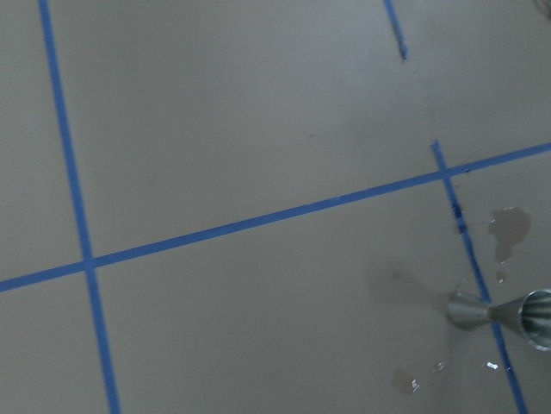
(1) Quick one: depth of the spot at column 281, row 199?
Solution: ~440 mm
(2) Quick one: depth of the spot at column 281, row 162?
Solution: ~448 mm
(3) How far is it from the spot at column 492, row 174 over to the spot at column 99, row 251?
Solution: ~452 mm
